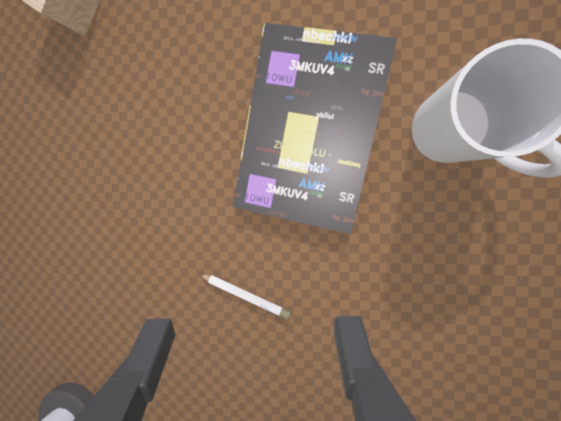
Input: How far away does the point at <292, 102> sit from the point where this was shot? Answer in m.
Output: About 0.302m.
Input: Using depth, how far is the pencil near <248, 296> from the book near <312, 124>? Answer in m.
Output: About 0.202m.
Input: Depth-wise, which is further back, the mug near <497, 110> or the pencil near <248, 296>?
Output: The pencil.
Input: Is the book near <312, 124> less than 0.2m out from the lens?
Output: Nope.
